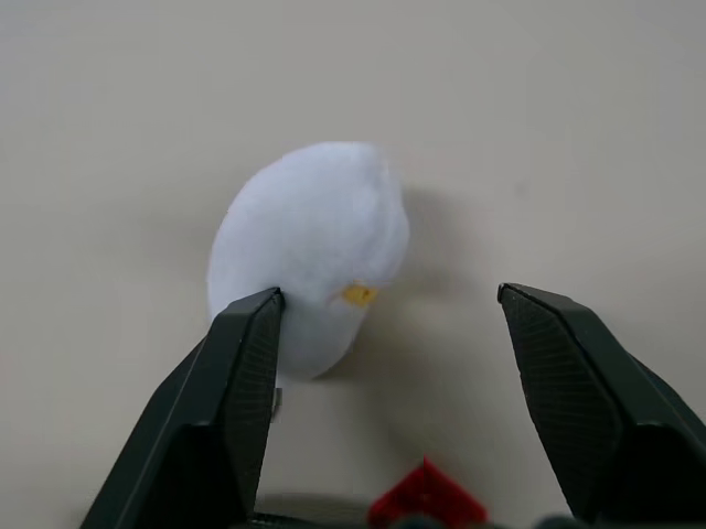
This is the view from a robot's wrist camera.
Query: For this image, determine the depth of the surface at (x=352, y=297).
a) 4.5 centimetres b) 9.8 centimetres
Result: b
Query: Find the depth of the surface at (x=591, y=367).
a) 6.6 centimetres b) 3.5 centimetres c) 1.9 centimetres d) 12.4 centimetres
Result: a
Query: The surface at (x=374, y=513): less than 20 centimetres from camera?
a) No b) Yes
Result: b
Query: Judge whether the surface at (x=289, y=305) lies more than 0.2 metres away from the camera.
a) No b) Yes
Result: a
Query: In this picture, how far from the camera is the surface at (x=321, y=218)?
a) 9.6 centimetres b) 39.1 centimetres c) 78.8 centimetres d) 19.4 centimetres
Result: a
